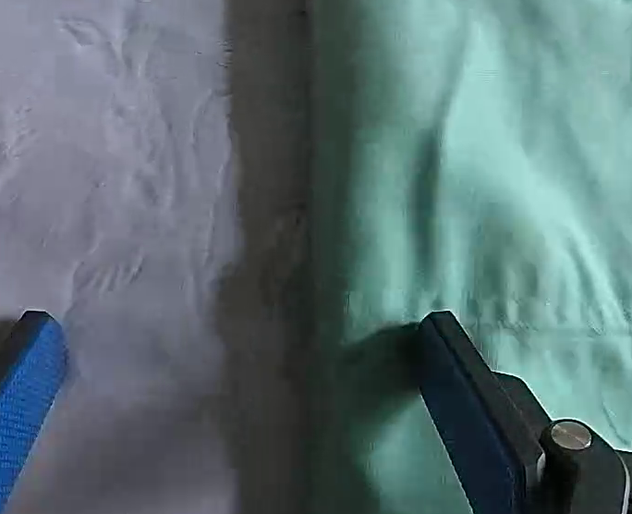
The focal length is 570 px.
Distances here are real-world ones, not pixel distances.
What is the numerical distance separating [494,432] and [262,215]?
0.07 m

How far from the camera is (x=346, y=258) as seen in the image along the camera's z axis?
12.2cm

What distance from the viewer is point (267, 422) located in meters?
0.12

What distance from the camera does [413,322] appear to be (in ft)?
0.41

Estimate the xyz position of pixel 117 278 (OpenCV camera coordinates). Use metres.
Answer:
(-0.042, 0.005, 0.116)

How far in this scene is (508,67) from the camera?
0.14m

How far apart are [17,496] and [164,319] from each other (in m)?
0.05

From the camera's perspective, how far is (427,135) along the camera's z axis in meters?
0.13

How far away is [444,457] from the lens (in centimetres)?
11.9

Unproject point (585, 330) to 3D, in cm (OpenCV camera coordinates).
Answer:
(7.3, 2.2, 14.2)

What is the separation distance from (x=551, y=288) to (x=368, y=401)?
0.183 feet

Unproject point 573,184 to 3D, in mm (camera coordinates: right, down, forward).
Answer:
(72, -17, 146)

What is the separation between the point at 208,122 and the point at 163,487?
83mm

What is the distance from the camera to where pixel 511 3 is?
0.14 meters

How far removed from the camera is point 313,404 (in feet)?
0.40

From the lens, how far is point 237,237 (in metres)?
0.13

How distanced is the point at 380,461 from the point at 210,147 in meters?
0.08

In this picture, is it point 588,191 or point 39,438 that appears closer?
point 39,438

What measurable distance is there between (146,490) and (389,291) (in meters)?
0.07

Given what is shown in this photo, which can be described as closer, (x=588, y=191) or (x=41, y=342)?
(x=41, y=342)
